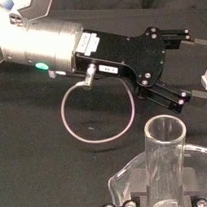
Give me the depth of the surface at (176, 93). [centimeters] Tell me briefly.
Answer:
Approximately 33.3 cm.
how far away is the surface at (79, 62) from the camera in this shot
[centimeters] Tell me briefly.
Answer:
About 35.3 cm.
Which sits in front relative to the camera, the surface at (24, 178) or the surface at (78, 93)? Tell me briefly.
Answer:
Going with the surface at (24, 178).
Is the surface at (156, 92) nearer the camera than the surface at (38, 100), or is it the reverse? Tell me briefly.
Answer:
The surface at (156, 92), I think.
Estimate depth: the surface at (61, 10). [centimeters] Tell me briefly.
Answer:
Approximately 76.0 cm.
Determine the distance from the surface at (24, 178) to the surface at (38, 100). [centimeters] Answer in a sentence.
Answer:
The distance is about 13.8 cm.
